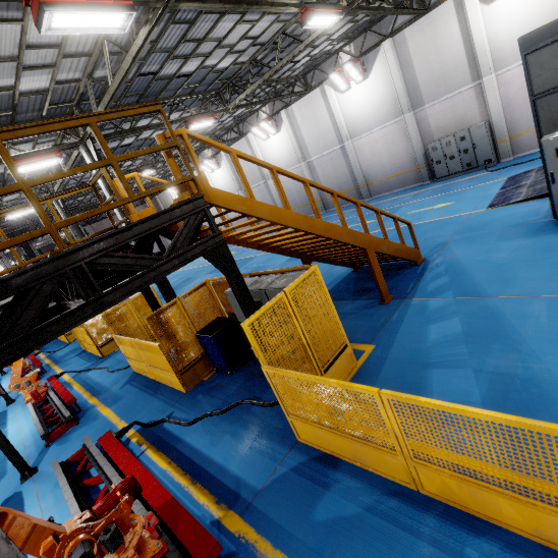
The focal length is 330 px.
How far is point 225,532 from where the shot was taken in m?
4.46

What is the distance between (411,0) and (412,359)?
17144 millimetres

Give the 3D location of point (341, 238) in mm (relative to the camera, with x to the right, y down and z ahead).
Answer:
(1394, -909, 7356)

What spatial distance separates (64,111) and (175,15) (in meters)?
5.70

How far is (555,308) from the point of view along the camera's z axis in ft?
19.2

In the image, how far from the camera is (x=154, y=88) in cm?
1306

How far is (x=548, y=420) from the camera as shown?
4.14m

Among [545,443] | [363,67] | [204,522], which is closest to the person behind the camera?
[545,443]

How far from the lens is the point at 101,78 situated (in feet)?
34.4

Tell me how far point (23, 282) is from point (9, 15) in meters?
7.09

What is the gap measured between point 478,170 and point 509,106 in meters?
3.03

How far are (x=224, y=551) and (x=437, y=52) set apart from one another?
2106 centimetres

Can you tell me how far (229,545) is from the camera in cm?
428

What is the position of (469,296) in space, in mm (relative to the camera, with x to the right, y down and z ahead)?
(4117, 380, 7197)

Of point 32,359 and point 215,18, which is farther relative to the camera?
point 32,359

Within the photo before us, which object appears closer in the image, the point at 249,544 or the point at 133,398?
the point at 249,544

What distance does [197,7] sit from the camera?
7.12 m

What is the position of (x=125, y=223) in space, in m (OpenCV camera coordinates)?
(-6.17, -2.23, 12.85)

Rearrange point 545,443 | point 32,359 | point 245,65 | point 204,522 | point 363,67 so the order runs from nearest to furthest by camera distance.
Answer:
point 545,443 → point 204,522 → point 245,65 → point 32,359 → point 363,67

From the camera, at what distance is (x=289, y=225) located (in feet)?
20.6

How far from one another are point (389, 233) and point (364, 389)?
36.3 feet

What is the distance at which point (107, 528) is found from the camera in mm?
3833

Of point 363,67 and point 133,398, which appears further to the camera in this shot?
point 363,67
